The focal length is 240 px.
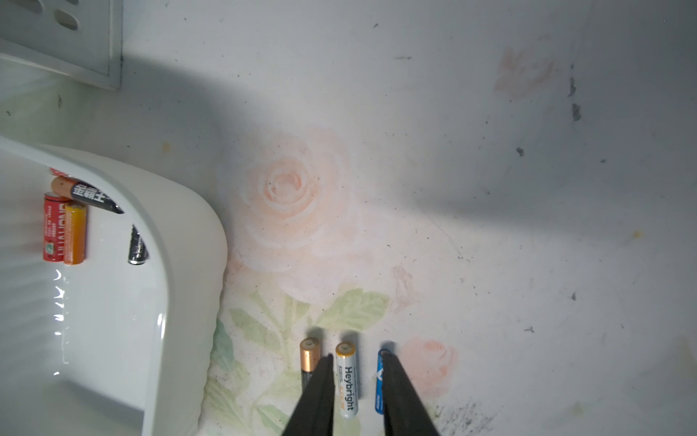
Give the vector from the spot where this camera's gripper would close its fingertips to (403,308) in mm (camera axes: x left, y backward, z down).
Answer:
(-36, -73, 4)

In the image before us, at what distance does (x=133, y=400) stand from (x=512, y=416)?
1.011 ft

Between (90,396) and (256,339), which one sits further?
(90,396)

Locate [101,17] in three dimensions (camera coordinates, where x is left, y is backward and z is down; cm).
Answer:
(15.1, -14.9, -11.7)

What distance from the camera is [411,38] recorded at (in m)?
0.140

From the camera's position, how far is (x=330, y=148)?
0.156 meters

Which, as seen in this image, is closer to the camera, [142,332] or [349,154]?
[349,154]

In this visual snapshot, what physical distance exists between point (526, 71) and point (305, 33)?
0.129 m

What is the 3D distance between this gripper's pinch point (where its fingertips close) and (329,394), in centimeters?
2.1

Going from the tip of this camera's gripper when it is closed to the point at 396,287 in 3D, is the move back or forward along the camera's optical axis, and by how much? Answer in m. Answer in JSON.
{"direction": "forward", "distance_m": 0.071}

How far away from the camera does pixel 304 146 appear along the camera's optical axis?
0.158 metres

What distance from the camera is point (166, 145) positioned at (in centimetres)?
17.0

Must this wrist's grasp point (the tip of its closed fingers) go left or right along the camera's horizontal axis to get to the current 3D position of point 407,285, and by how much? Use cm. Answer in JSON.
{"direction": "right", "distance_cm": 3.8}

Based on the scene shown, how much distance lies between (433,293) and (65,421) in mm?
325

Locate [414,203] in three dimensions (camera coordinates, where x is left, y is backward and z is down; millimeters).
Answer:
(-41, -155, -12)

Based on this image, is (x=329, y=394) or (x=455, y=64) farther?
(x=455, y=64)

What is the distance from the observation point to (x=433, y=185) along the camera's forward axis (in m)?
0.152

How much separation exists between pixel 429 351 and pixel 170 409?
6.46 inches

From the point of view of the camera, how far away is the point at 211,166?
6.63 inches

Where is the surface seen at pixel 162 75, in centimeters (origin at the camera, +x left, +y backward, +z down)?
(12.5, -16.2, -9.2)

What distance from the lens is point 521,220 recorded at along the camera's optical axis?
0.149 metres

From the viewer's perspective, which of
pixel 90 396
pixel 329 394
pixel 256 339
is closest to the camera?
pixel 329 394

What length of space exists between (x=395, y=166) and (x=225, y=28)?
0.437ft

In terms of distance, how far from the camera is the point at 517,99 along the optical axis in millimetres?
138

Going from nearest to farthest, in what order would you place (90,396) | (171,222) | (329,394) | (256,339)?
(329,394) < (171,222) < (256,339) < (90,396)

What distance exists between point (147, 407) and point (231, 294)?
0.236ft

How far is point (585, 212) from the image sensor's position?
14.4 centimetres
